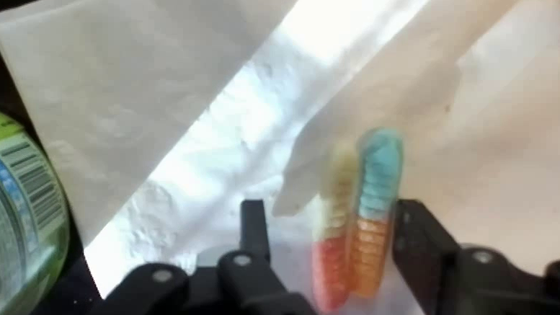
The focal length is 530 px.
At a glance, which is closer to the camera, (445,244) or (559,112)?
(445,244)

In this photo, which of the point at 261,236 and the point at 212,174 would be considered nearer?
the point at 261,236

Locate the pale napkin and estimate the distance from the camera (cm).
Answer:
(119, 87), 16.7 cm

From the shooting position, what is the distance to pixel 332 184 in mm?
178

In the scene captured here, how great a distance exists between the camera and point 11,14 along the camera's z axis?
6.34 inches

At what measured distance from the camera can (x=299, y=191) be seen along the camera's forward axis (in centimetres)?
17.8

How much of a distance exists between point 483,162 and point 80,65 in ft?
0.44

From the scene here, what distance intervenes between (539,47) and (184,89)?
4.42 inches

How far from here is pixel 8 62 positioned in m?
0.16

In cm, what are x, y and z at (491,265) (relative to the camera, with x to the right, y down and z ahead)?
(4.8, 2.5, 12.6)

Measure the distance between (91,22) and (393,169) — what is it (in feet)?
0.35

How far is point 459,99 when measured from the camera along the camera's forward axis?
0.17 metres

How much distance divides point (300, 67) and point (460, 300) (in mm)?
87

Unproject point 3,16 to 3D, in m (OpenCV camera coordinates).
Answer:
(-0.087, -0.044, 0.161)

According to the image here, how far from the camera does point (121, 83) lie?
0.17 meters

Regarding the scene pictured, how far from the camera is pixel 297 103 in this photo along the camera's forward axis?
0.565 ft

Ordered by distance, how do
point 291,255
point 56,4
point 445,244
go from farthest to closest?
point 291,255
point 56,4
point 445,244

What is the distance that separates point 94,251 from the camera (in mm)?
177
